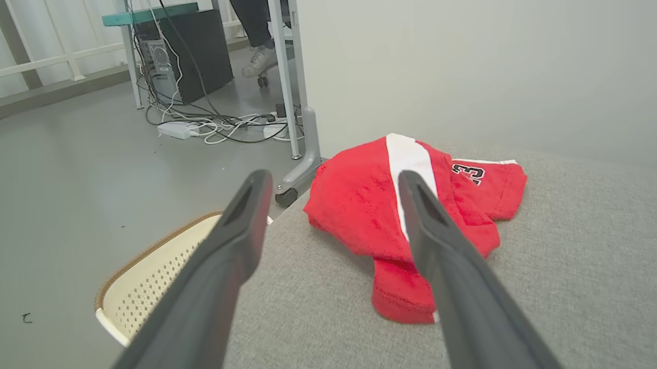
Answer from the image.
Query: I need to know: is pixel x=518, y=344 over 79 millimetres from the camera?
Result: No
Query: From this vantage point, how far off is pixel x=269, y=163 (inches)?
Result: About 48.0 inches
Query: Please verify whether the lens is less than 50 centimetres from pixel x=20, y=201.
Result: No
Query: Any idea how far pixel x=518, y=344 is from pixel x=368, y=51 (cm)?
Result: About 80.0 centimetres
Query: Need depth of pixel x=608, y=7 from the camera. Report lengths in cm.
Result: About 49.0 centimetres
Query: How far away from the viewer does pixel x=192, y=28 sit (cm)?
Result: About 169.9 centimetres
